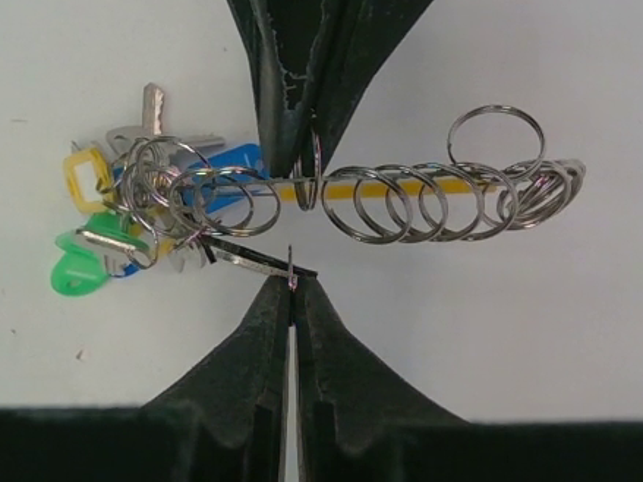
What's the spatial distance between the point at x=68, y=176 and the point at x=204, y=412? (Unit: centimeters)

about 19.6 centimeters

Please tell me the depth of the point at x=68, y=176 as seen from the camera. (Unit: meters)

about 0.244 meters

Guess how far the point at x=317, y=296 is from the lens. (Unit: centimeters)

about 12.5 centimeters

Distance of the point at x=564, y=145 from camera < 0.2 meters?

no

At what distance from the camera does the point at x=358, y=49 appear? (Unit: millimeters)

about 115 millimeters

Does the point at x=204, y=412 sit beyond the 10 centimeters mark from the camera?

no

